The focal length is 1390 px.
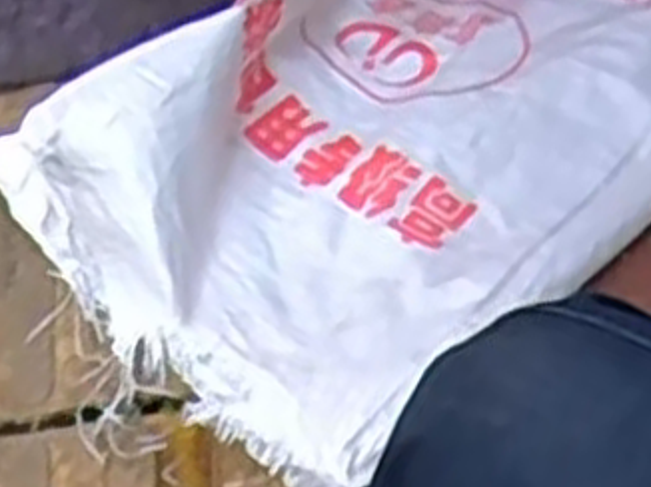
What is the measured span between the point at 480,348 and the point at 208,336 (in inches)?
23.67

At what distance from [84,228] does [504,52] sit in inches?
15.04

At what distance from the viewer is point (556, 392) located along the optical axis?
404 mm

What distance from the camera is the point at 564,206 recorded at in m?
1.091

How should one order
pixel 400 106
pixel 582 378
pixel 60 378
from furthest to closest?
pixel 400 106
pixel 60 378
pixel 582 378

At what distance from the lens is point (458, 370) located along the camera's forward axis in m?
0.435

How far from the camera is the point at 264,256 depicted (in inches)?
42.11

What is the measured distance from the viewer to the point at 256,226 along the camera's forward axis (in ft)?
3.576

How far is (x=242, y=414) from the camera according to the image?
3.218 feet

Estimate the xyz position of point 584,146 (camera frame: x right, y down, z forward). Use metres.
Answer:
(0.206, -0.077, 1.110)

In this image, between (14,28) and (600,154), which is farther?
(14,28)

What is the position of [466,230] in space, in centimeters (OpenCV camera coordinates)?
(10.8, -1.0, 106.9)

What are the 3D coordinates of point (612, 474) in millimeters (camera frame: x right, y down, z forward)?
(80, 64, 391)

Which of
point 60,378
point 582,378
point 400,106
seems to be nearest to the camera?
point 582,378

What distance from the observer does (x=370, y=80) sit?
46.15 inches

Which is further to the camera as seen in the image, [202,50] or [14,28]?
[14,28]

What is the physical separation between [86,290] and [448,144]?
304mm

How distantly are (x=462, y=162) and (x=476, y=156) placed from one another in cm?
1.2

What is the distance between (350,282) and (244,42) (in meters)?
0.209

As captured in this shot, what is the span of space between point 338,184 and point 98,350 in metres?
0.231

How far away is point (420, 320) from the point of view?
3.332 feet

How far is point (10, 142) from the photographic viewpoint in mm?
1109

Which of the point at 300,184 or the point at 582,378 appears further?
the point at 300,184
